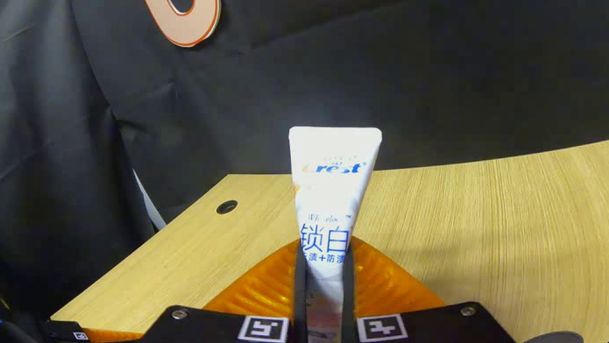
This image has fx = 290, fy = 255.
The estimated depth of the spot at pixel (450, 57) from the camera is 30.8cm.
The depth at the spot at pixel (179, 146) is 71.2cm.
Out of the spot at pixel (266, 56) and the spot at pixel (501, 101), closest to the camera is the spot at pixel (501, 101).
